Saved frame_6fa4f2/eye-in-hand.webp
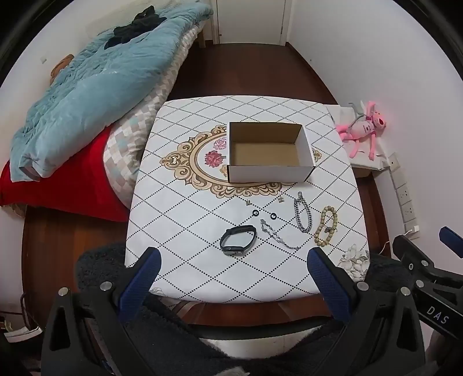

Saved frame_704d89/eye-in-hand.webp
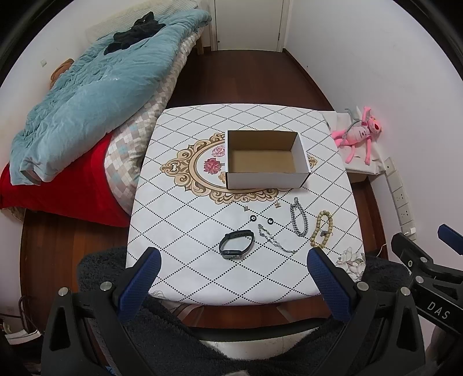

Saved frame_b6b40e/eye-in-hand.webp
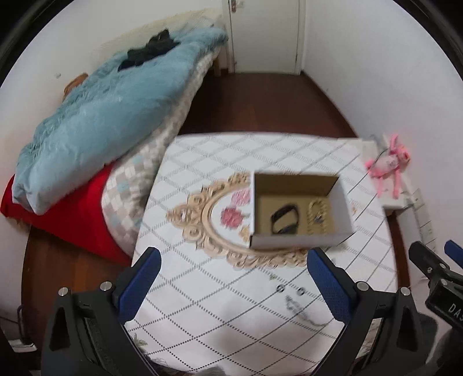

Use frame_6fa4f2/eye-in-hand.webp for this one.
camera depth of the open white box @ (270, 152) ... 41.5 cm
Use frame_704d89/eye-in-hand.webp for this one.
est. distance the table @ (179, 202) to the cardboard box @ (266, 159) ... 23.5 cm
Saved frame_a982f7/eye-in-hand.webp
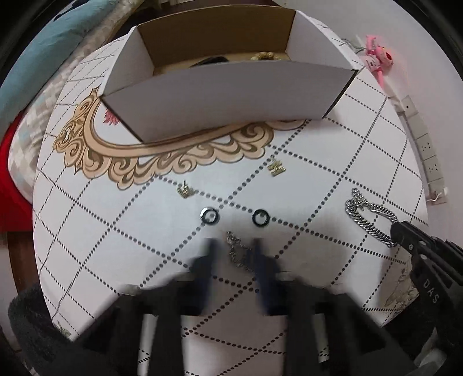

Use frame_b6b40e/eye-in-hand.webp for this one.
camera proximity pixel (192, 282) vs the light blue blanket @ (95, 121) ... pixel (192, 282)
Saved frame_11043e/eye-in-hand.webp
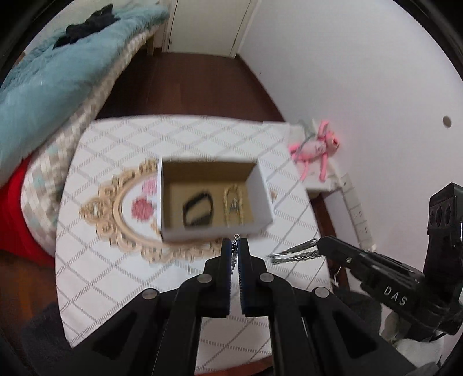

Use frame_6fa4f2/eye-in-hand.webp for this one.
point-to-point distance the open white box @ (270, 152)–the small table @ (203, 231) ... 24.3 cm
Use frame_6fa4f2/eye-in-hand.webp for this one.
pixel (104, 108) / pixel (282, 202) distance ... 52.9 cm
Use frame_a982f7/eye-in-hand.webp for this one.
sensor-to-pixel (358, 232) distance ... 12.7 cm
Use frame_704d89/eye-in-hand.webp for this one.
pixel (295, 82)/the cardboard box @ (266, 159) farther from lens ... pixel (295, 82)
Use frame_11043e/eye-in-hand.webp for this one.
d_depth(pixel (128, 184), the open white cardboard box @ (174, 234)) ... 5.3 cm
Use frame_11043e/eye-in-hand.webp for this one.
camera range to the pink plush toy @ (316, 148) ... 80.1 cm
